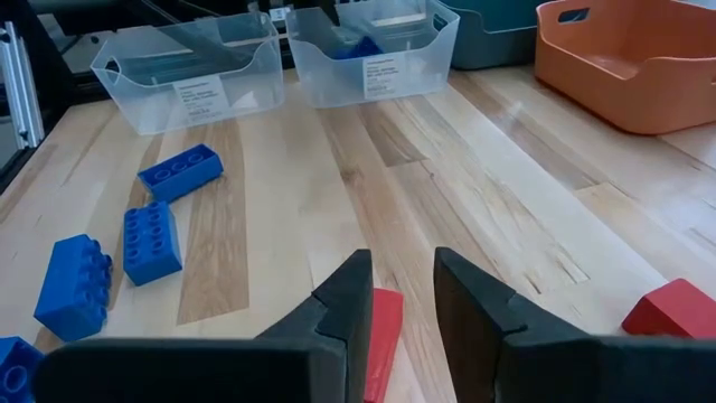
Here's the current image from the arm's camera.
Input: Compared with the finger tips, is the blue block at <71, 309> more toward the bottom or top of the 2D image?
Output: bottom
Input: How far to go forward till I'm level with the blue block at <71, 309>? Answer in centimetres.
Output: around 7.9 centimetres
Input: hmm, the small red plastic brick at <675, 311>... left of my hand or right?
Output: right
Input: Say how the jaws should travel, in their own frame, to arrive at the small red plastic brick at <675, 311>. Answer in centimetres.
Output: 14.6 centimetres to the right, then 5.9 centimetres down, then 5.7 centimetres forward
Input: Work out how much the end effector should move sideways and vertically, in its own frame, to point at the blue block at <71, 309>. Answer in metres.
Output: 0.183 metres to the left, then 0.075 metres down
